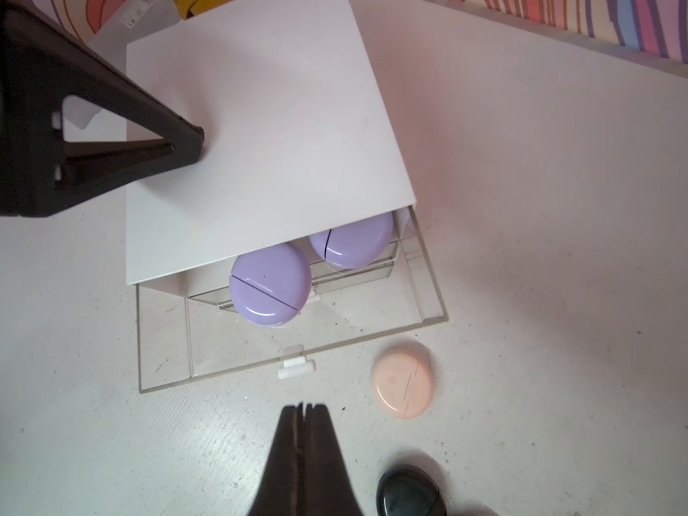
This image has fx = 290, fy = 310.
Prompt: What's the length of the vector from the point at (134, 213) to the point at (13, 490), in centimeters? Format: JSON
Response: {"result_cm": 33.2}

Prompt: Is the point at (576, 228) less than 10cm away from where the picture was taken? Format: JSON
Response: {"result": false}

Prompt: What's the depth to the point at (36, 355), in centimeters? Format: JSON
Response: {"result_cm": 28.4}

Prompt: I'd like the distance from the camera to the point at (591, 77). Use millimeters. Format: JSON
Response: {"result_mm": 322}

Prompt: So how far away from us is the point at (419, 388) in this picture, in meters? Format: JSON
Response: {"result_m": 0.236}

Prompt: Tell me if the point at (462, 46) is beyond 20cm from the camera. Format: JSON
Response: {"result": true}

